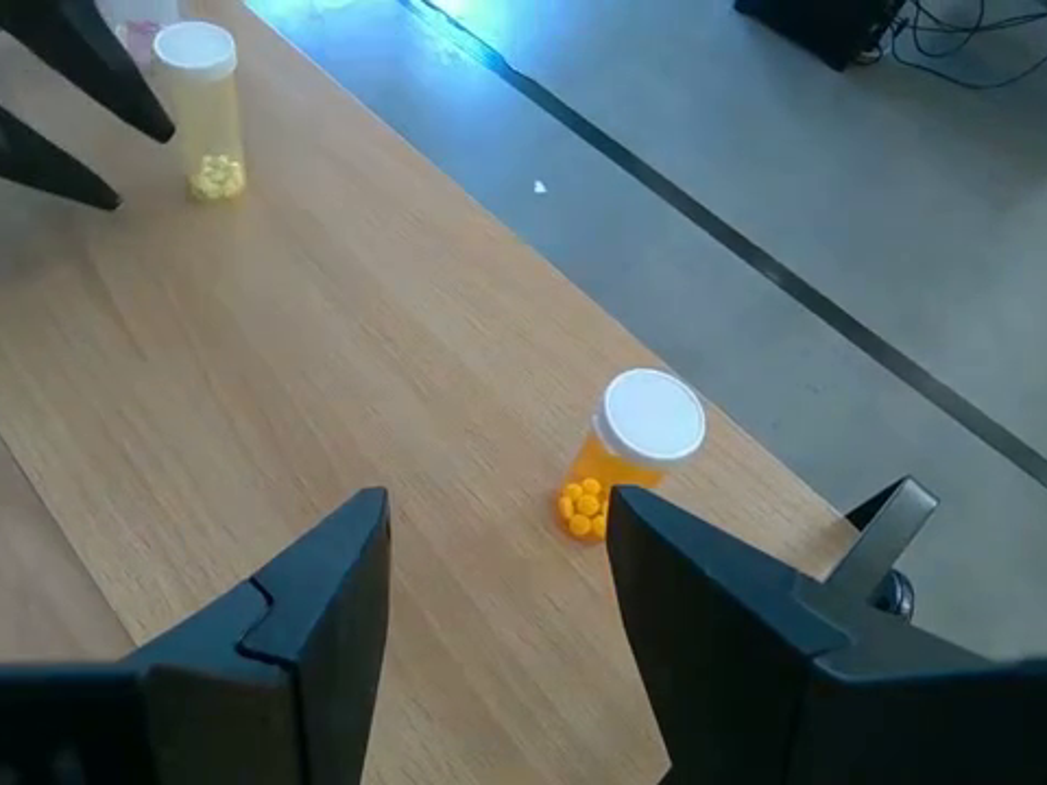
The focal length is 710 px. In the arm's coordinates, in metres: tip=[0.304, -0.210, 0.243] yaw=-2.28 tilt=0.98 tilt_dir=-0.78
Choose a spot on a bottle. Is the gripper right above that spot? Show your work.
Bottle: at (644, 435)
Going straight down, the gripper lands at: (443, 680)
Gap right in the image ≈ 0.042 m
Gap up in the image ≈ 0.042 m
Image right, in the arm's axes = (cos(yaw), sin(yaw)) = (cos(-2.28), sin(-2.28)) = (-0.651, -0.759)
Image up, in the arm's axes = (-sin(yaw), cos(yaw)) = (0.759, -0.651)
Move = gap right × image right + gap up × image up = 0.042 × (-0.651, -0.759) + 0.042 × (0.759, -0.651) = (0.005, -0.059) m
Goal = tip + move = (0.304, -0.210) + (0.005, -0.059) = (0.309, -0.269) m
Length of the move = √(0.005² + (-0.059)²) = 0.059 m
Lined up (within 0.02 m)? 0.059 ≥ 0.02, so no
